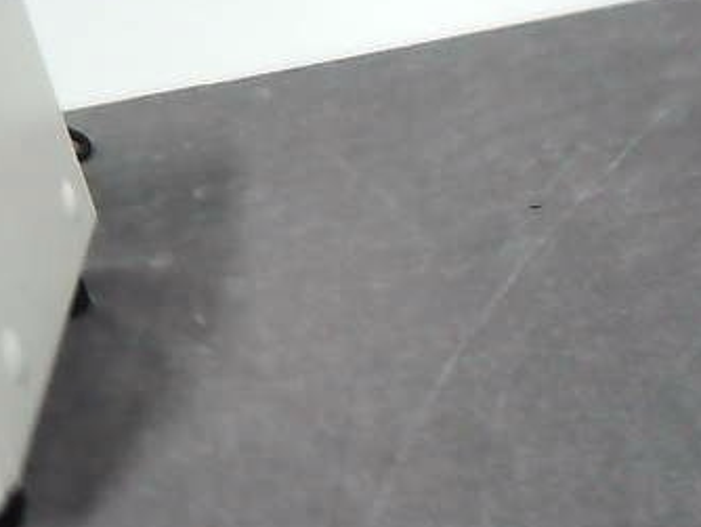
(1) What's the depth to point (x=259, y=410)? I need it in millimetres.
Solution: 345 mm.
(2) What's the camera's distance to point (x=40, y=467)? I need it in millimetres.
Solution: 334 mm.
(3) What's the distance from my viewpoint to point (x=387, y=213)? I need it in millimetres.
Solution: 469 mm.
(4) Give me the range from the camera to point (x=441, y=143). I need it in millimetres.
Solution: 529 mm.
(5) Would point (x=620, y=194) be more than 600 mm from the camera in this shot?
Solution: No.
